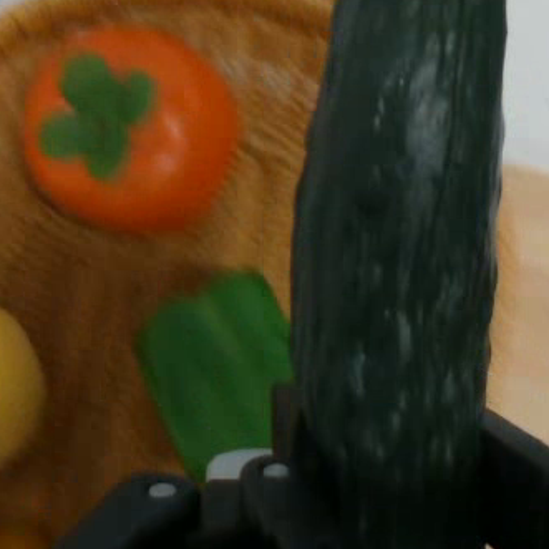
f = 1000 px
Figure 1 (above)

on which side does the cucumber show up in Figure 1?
right
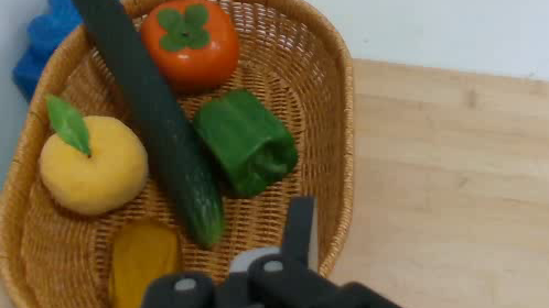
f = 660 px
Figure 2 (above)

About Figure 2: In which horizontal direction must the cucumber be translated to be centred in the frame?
right
